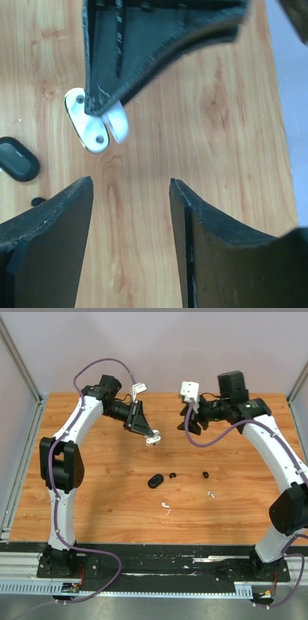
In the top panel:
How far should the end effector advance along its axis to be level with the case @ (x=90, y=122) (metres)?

Something like 0.072 metres.

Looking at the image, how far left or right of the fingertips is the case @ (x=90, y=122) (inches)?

1.4 inches left.

